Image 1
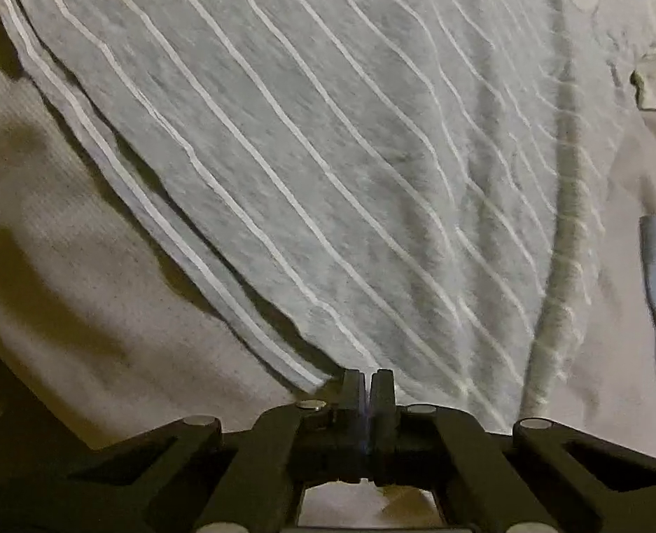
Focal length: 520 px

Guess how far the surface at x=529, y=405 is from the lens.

Roughly 244 millimetres.

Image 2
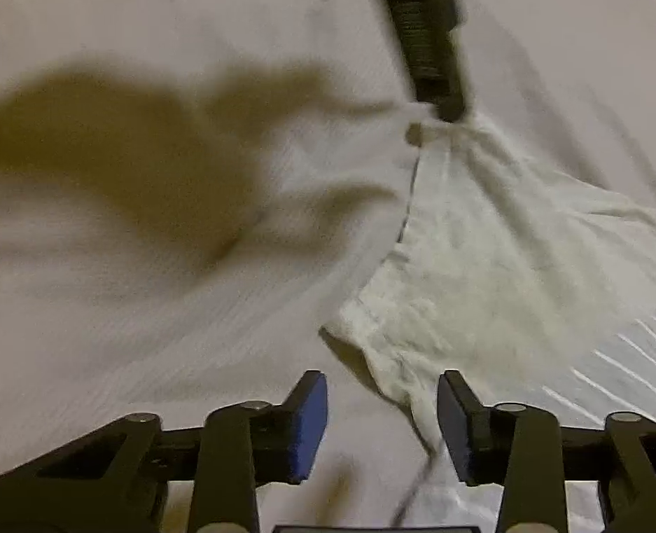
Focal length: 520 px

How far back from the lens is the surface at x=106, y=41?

Roughly 269 millimetres.

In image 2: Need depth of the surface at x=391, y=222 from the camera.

Roughly 261 millimetres.

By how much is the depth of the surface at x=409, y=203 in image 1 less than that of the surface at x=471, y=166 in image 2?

70 millimetres.

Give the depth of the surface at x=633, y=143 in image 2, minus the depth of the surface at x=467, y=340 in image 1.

131 millimetres.

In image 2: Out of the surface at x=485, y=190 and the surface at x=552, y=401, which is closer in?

The surface at x=552, y=401.

